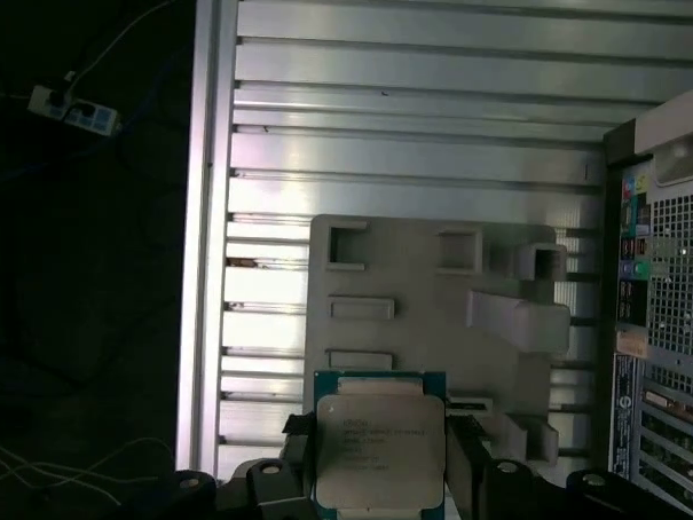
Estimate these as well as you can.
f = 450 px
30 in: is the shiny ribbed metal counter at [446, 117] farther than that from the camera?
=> no
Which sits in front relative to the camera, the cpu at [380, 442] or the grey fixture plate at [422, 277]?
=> Looks like the cpu.
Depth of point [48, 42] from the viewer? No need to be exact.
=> It's 122 cm away.
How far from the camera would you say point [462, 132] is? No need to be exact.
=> Estimated at 40 cm.
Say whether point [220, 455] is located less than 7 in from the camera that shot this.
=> no
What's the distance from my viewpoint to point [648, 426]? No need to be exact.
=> Around 36 cm.
